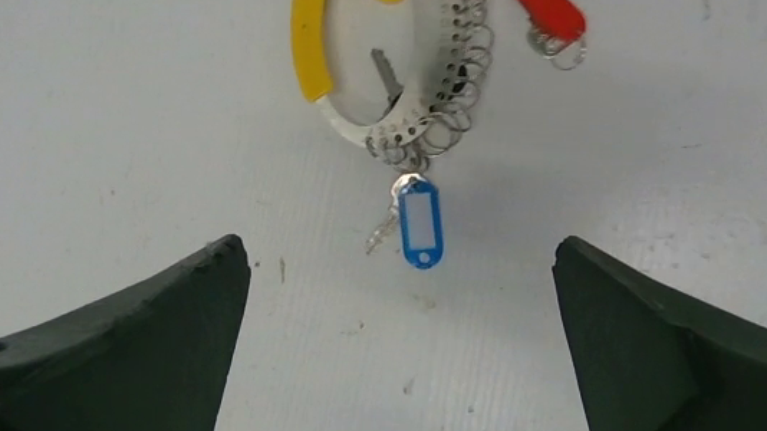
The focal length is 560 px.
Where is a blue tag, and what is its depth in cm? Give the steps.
Location: (420, 198)
Edges: (416, 180), (425, 268)
Apparent size = sqrt((425 - 416)^2 + (268 - 180)^2) = 88 px
True size: about 4.9 cm
Depth = focal length * true size / apparent size = 560 * 4.9 / 88 = 31.2 cm
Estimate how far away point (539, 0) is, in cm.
28.6
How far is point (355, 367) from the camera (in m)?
0.317
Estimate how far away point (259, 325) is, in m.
0.331
